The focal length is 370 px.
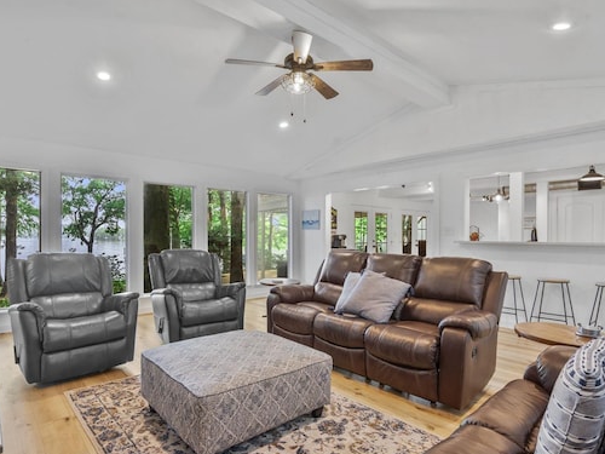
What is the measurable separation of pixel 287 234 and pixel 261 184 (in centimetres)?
119

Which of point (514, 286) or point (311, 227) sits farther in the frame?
point (311, 227)

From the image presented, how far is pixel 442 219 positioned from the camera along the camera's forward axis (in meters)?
5.41

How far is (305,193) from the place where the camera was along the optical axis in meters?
7.70

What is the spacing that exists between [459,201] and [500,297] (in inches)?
99.3

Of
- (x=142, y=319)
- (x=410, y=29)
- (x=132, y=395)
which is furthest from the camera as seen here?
(x=142, y=319)

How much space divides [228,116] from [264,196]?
96.4 inches

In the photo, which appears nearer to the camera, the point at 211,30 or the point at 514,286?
the point at 211,30

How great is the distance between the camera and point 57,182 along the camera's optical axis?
4846mm

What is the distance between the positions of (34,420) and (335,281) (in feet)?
8.94

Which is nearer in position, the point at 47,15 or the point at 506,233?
the point at 47,15

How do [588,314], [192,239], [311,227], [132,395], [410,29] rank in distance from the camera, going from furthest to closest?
[311,227] > [192,239] > [588,314] > [410,29] > [132,395]

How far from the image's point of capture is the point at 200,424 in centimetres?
184

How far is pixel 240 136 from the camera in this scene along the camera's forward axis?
5.62 metres

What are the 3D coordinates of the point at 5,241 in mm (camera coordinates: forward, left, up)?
(4525, 3677, -182)

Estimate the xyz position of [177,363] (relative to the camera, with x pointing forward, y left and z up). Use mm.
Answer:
(2234, 766, -836)

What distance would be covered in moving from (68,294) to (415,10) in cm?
385

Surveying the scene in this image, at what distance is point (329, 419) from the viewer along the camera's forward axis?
240 cm

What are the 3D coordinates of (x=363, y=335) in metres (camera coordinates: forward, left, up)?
(2.91, -0.48, -0.86)

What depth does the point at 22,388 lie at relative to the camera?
2.86 meters

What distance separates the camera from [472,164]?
514cm

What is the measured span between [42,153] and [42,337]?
2.95 m

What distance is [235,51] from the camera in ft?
12.4
